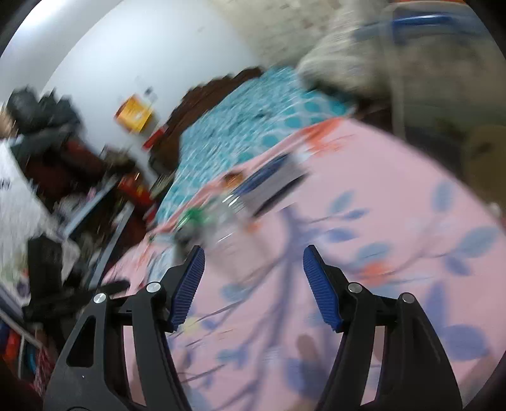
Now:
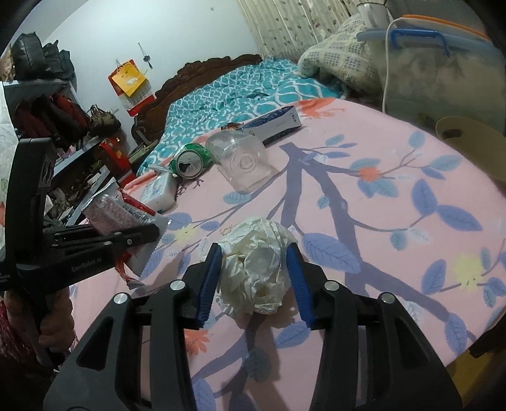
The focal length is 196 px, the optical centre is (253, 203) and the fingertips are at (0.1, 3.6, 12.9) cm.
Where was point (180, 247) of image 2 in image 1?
[186, 341]
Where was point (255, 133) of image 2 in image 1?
[250, 199]
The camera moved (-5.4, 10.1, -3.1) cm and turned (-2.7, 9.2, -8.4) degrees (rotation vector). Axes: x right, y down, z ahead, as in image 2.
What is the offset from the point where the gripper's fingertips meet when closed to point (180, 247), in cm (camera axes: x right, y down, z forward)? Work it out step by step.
In image 1: (186, 341)
Lens distortion: too large to triangulate
Depth by eye ≈ 21.9 cm
Right of the camera ≈ -8.8 cm
Down from the camera ≈ 5.3 cm
Offset = (right, down, depth) - fingertips = (-8.8, 5.3, 21.9) - (0.1, 3.6, 12.9) = (-8.9, 1.7, 9.0) cm
Would the fingertips close on that exact spot? no
